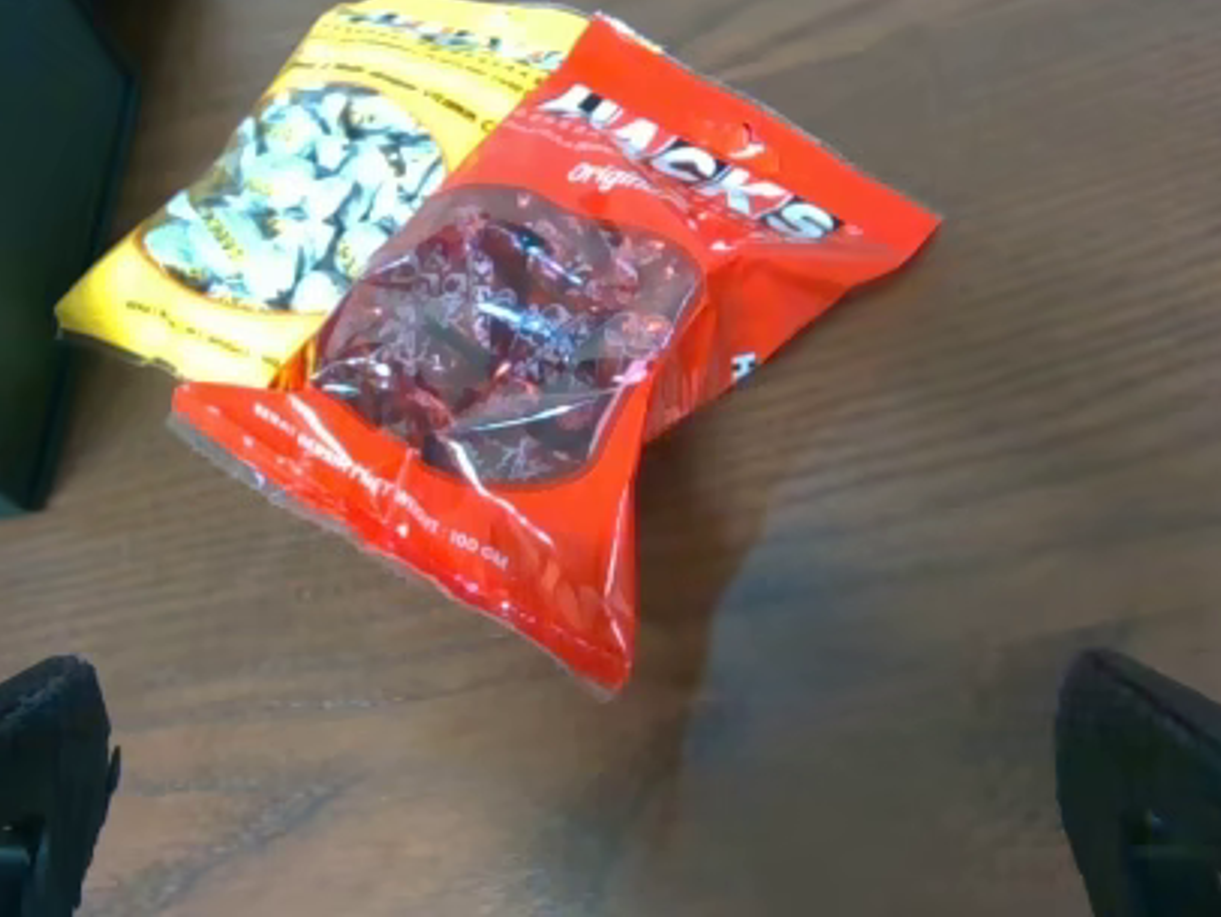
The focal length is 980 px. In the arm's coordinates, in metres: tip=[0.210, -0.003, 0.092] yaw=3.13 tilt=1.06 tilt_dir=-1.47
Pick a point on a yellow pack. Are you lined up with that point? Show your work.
Yellow pack: pixel (218, 287)
Spot straight below the gripper: (678, 886)
Error right in the picture ≈ -0.110 m
Error up in the picture ≈ 0.140 m
Picture right, in the arm's axes = (cos(yaw), sin(yaw)) = (cos(3.13), sin(3.13)) = (-1.000, 0.012)
Picture up, in the arm's axes = (-sin(yaw), cos(yaw)) = (-0.012, -1.000)
Move = error right × picture right + error up × picture up = -0.110 × (-1.000, 0.012) + 0.140 × (-0.012, -1.000) = (0.108, -0.141) m
Goal = tip + move = (0.210, -0.003) + (0.108, -0.141) = (0.318, -0.144) m
Length of the move = √(0.108² + (-0.141)²) = 0.178 m
Lined up (within 0.02 m)? 0.178 ≥ 0.02, so no
